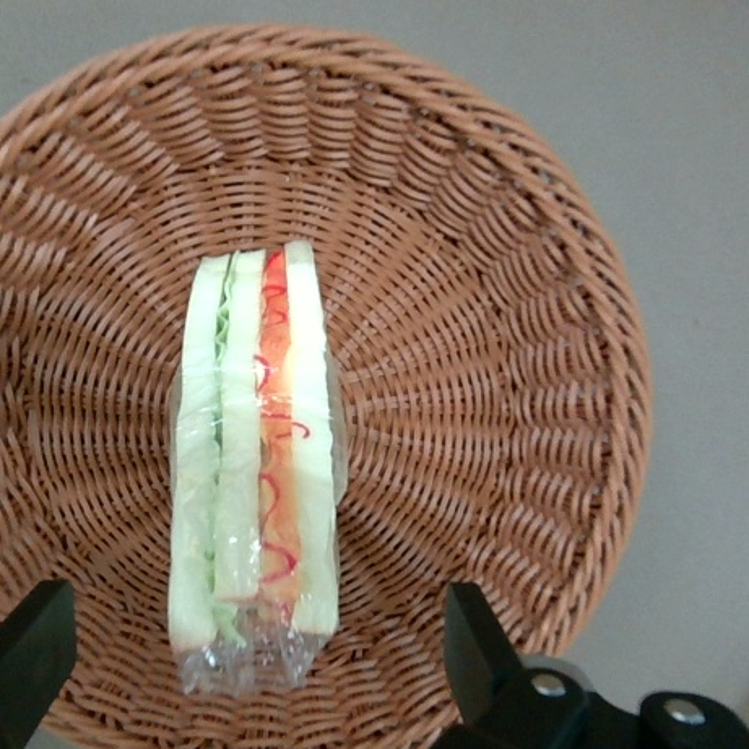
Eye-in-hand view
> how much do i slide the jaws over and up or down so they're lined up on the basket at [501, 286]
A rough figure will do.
0.09 m to the right, 0.08 m up.
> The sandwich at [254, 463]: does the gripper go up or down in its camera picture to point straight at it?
Up.
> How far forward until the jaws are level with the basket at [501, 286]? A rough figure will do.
0.12 m.
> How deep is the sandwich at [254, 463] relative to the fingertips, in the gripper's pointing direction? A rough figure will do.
0.03 m.
